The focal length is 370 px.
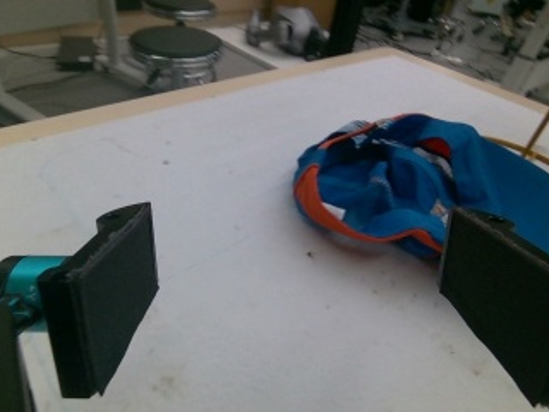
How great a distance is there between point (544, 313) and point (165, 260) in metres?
0.216

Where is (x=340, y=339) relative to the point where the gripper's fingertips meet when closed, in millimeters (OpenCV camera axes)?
(33, 71, 107)

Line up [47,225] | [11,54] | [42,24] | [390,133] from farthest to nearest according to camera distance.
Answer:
[11,54]
[42,24]
[390,133]
[47,225]

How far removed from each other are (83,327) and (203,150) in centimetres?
30.0

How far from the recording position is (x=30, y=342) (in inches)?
7.58

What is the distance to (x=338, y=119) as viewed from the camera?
443 millimetres

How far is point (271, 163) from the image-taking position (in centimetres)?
35.2

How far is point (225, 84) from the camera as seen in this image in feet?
1.717

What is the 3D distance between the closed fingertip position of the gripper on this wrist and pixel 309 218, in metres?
0.182

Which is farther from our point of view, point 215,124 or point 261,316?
point 215,124

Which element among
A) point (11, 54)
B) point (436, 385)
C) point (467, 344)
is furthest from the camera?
point (11, 54)

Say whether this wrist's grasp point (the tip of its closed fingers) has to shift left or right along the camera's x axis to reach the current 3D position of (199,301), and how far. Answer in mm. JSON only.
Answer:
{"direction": "left", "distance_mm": 51}

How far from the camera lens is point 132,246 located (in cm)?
8.6

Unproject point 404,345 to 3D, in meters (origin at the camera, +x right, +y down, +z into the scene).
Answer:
(0.077, 0.083, 0.223)

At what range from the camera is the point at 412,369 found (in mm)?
212

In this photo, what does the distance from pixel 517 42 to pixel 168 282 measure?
3.818 metres

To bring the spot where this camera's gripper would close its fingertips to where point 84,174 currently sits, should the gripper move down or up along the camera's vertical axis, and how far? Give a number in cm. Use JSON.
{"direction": "up", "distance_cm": 3.4}

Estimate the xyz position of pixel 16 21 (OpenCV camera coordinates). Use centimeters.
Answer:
(-104.2, -74.5, 145.3)

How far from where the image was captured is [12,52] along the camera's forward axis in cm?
202.7

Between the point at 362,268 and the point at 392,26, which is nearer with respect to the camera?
the point at 362,268

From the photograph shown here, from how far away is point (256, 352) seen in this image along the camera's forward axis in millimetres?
207

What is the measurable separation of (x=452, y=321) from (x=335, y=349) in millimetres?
83

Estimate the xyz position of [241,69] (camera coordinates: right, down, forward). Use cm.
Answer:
(-20.1, -81.4, 221.3)

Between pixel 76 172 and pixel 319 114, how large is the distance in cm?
27.4

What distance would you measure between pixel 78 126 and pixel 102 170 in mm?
82

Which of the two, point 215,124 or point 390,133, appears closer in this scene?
point 390,133

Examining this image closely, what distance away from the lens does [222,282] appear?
24.0 centimetres
